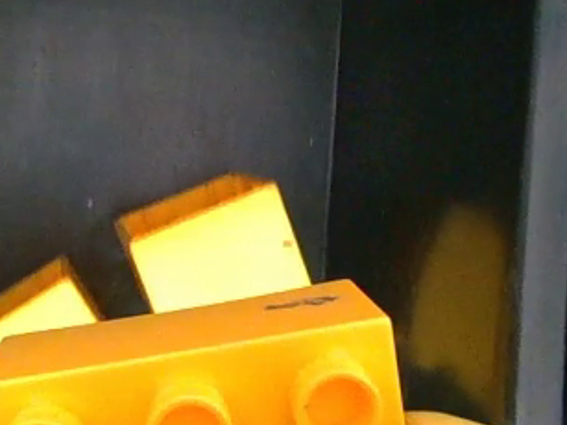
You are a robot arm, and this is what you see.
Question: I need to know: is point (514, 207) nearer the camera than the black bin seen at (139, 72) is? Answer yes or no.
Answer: Yes.

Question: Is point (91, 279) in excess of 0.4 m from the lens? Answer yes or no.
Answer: No.

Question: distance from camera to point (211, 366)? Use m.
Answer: It's 0.078 m away.

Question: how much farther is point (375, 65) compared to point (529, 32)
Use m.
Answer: 0.050 m, approximately.

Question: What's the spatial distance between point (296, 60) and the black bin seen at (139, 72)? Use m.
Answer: 0.039 m or so.

